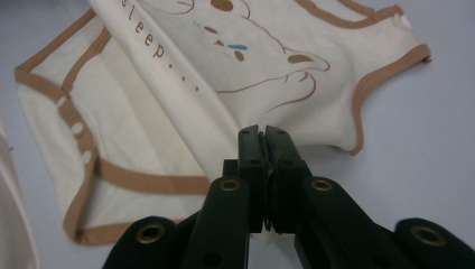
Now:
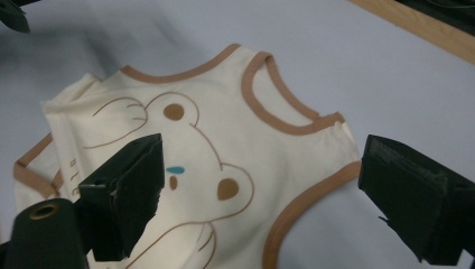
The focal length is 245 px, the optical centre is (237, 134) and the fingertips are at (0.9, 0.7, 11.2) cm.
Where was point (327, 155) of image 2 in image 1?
[391, 41]
